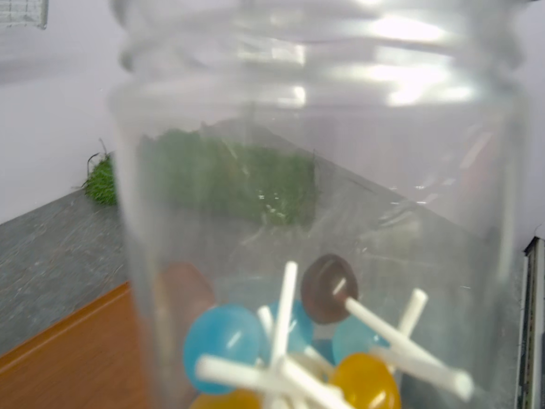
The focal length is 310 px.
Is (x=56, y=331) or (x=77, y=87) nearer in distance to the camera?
(x=56, y=331)

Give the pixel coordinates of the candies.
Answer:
[293, 370]

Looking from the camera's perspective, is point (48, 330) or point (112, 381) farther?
point (48, 330)

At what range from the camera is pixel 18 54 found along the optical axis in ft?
1.593

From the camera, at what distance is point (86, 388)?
33.4cm

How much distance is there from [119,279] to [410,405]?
0.434 m

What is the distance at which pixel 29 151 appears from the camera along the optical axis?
0.533m

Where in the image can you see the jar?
[316,166]

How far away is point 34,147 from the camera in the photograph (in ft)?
1.759

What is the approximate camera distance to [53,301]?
0.415m

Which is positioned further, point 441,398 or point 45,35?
point 45,35

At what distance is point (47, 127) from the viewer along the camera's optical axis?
1.775 feet

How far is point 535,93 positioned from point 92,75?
28.84 inches

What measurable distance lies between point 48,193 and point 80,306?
0.249 meters

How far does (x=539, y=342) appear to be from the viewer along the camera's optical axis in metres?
0.387

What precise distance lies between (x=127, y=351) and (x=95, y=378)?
1.35 inches

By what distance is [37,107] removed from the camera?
521 millimetres

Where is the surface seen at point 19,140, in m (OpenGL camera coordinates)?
(-0.373, 0.089, -0.518)

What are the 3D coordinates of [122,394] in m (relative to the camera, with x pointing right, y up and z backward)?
(-0.146, -0.178, -0.329)
